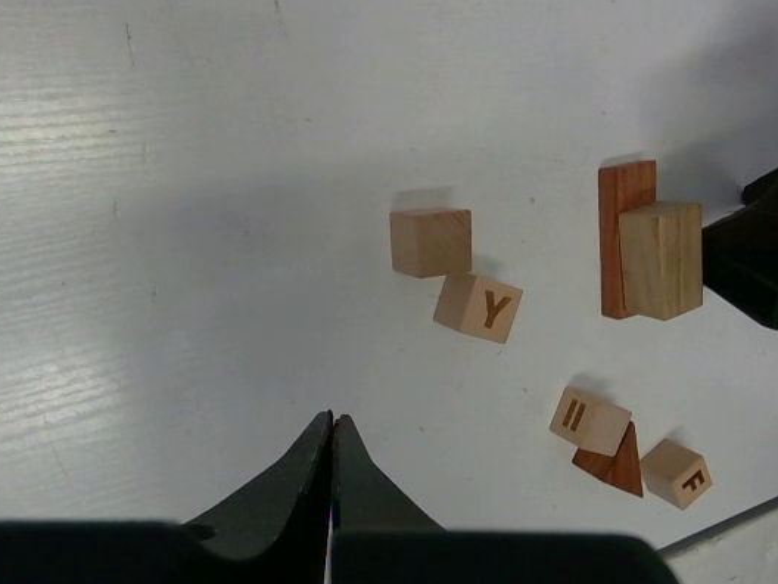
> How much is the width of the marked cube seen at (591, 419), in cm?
4.1cm
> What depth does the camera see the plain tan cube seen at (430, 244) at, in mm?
273mm
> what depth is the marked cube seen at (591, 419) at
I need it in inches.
13.5in
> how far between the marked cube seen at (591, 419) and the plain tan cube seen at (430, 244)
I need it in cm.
15.5cm
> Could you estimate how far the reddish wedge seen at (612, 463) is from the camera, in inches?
14.1in
